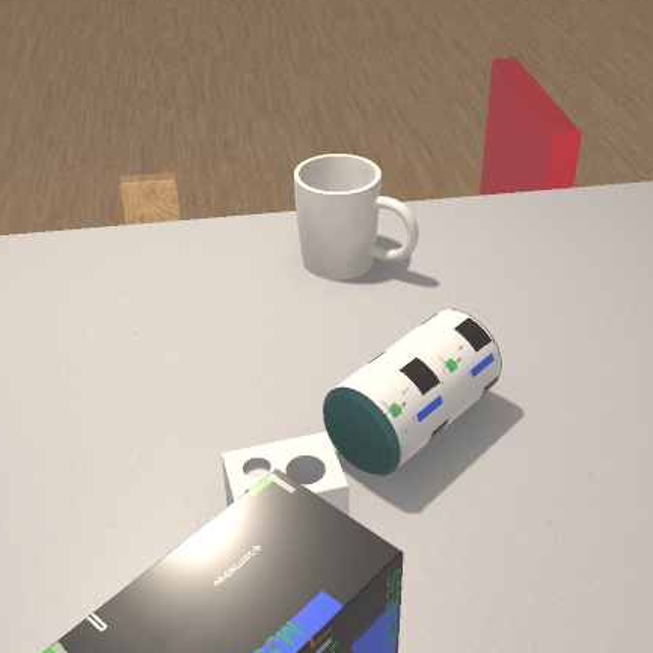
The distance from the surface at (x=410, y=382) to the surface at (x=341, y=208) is 21.1 centimetres.
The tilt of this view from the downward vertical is 53 deg.
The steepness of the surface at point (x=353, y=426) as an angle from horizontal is 90 deg.
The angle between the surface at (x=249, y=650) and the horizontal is 0 deg.
